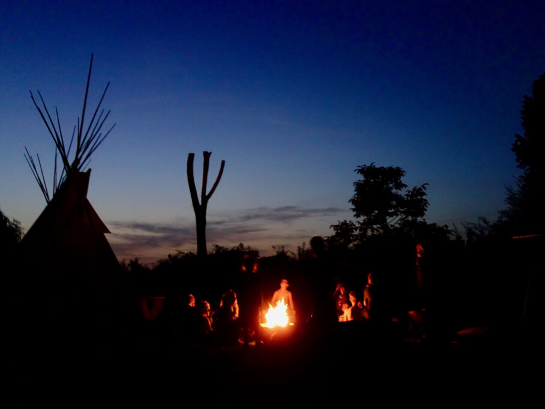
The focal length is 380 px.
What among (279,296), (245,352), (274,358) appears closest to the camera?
(274,358)

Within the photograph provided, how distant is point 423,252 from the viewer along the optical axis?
656 cm

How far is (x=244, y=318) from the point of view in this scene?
6.18 m

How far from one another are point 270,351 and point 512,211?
68.3ft

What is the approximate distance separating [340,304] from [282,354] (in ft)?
15.1

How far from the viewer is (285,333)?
6073mm

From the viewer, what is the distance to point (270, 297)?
11.7 metres

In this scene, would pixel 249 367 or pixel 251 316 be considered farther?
pixel 251 316

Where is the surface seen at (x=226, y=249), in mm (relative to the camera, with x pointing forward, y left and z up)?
(15583, 1888, -1852)

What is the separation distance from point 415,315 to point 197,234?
684 cm

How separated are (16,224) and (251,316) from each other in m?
12.3

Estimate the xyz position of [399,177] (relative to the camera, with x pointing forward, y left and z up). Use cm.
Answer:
(1338, -444, 95)

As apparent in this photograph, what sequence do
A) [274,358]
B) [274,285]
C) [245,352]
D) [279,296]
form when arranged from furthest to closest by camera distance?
[274,285], [279,296], [245,352], [274,358]

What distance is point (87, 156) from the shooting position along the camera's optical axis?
6.97 metres

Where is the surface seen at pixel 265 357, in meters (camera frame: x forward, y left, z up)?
(4.63, 0.09, -1.85)

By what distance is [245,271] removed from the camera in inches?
244

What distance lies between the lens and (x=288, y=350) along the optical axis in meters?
4.38

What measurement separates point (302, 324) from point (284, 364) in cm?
50

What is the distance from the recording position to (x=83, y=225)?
20.6 ft

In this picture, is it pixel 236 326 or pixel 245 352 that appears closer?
pixel 245 352

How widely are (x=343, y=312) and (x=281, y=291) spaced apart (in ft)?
7.49

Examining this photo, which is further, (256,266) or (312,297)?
(256,266)

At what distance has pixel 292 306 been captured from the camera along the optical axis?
22.6 ft
